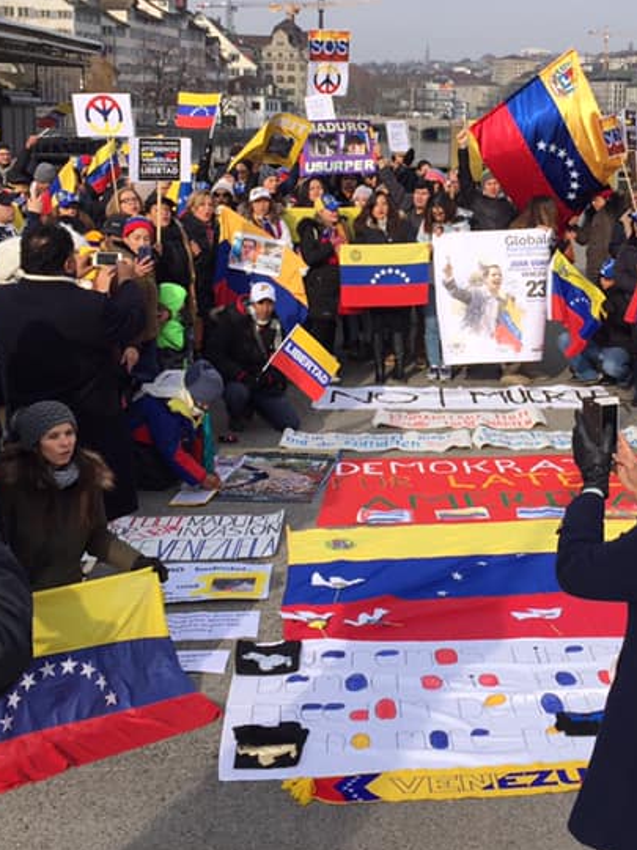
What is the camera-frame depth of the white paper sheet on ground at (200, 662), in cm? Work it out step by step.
Edges: (176, 654), (230, 654)
Physical size across the view ≈ 25.2 cm
Apparent size = 230 - 176 = 54 px
Focal length ≈ 1160 px
Distance = focal length * physical size / apparent size = 1160 * 25.2 / 54 = 541.3 cm
